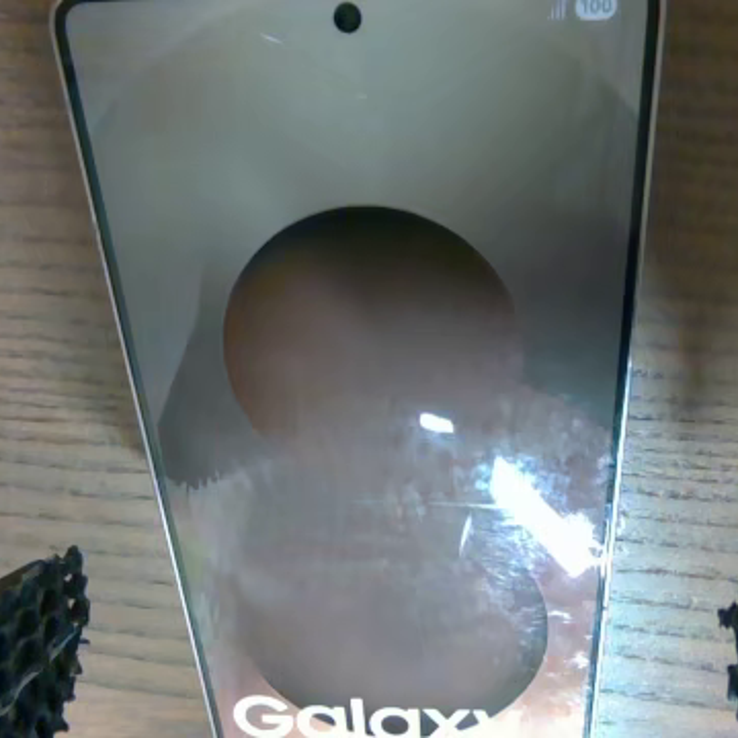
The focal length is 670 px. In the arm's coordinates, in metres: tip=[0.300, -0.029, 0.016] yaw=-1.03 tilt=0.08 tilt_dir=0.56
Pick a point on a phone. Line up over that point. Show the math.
Phone: pixel (363, 160)
Spot straight below the gripper: (416, 529)
Offset right in the image ≈ -0.008 m
Offset up in the image ≈ 0.059 m
Image right, in the arm's axes = (cos(yaw), sin(yaw)) = (cos(-1.03), sin(-1.03)) = (0.515, -0.857)
Image up, in the arm's axes = (-sin(yaw), cos(yaw)) = (0.857, 0.515)
Move = offset right × image right + offset up × image up = -0.008 × (0.515, -0.857) + 0.059 × (0.857, 0.515) = (0.046, 0.037) m
Goal = tip + move = (0.300, -0.029) + (0.046, 0.037) = (0.346, 0.008) m
Length of the move = √(0.046² + 0.037²) = 0.059 m
Already lined up (within 0.02 m)? 0.059 ≥ 0.02, so no
